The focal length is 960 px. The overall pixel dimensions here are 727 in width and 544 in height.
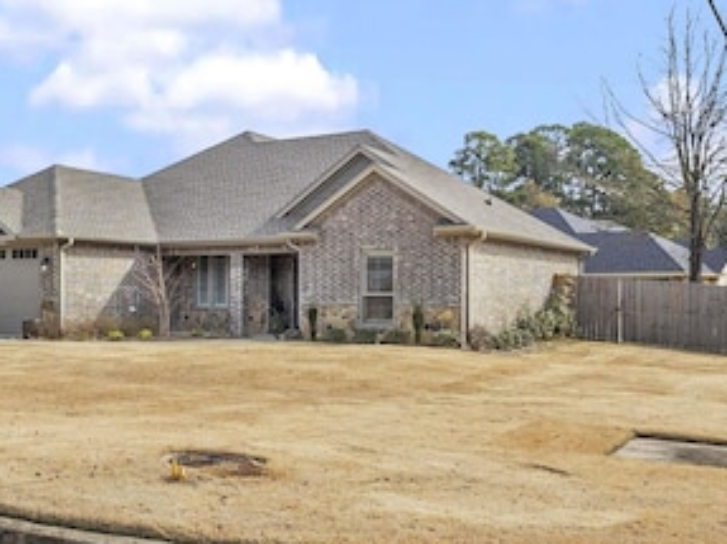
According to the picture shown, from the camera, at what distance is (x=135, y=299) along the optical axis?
1045 inches

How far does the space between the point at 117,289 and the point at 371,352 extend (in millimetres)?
9136

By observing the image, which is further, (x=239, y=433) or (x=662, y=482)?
(x=239, y=433)

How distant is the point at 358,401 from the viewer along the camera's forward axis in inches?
505

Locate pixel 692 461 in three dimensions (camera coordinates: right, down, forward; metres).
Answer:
(2.90, 1.71, 9.26)

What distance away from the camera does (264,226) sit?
85.6ft

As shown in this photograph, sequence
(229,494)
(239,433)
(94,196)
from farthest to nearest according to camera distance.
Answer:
1. (94,196)
2. (239,433)
3. (229,494)

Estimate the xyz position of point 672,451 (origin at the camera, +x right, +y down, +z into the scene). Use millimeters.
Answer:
(2902, 1731, 9845)

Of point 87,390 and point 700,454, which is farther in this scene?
point 87,390

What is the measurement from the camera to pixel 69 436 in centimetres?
867

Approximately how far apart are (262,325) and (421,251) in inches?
217

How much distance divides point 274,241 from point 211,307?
3.10 metres

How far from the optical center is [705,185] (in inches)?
1432

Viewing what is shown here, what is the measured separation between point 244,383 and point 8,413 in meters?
4.91

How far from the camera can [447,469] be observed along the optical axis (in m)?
7.87

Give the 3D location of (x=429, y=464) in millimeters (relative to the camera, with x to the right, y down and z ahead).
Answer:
(514, 1587, 8083)

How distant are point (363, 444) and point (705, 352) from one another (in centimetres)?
1885

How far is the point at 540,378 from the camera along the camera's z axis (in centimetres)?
1709

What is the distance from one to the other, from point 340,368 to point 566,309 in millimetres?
11967

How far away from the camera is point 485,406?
41.7ft

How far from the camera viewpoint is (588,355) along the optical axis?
75.6 ft

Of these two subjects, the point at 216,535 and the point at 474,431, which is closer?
the point at 216,535

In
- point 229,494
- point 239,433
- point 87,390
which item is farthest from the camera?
point 87,390
